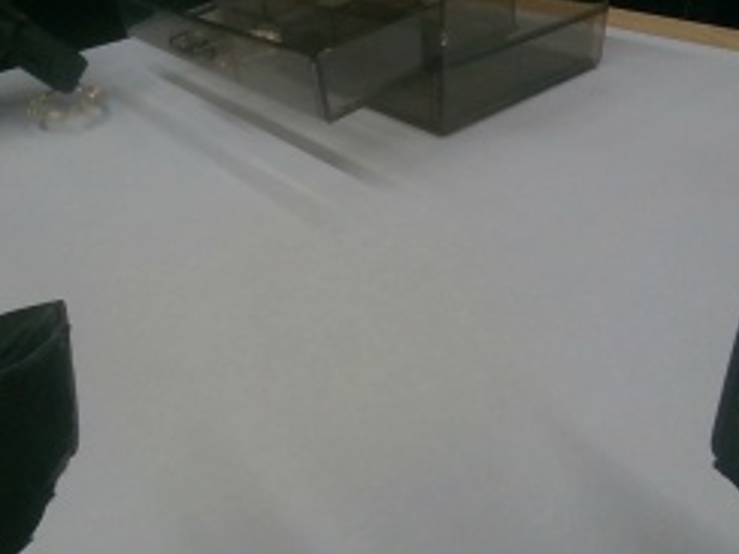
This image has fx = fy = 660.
Taking the point at column 395, row 373 as the reference, how far behind it is the point at column 159, row 43 in depth in inches? Return JSON. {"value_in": 7.3}
Check whether the distance from the camera to the point at column 443, row 543 is below 2.6in. Return JSON. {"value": false}
How far into the scene is the point at column 598, row 298, counting from the camera in inches? Return JSON. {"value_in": 9.3}
camera to the point at column 255, row 56 distance pls
(Unit: inches) Return JSON. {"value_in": 12.3}
How far does the point at column 407, row 292 lie from the point of view of this shot in inches? Return JSON. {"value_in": 9.7}
distance camera the point at column 380, row 116
(Unit: inches) Return JSON. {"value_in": 14.5}
